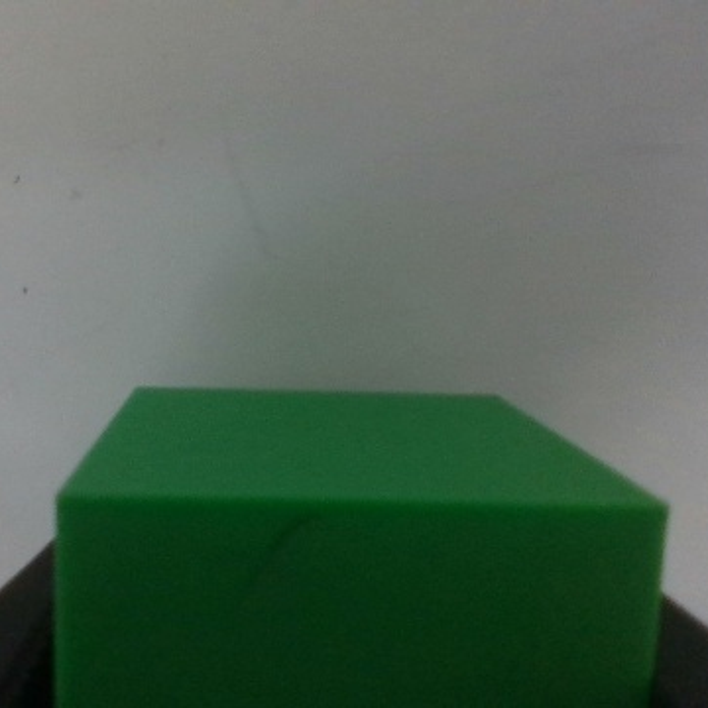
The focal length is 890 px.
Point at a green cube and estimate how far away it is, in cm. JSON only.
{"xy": [341, 549], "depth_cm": 7.2}
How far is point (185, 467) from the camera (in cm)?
8.1
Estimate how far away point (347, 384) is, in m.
0.129
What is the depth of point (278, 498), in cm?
7.2
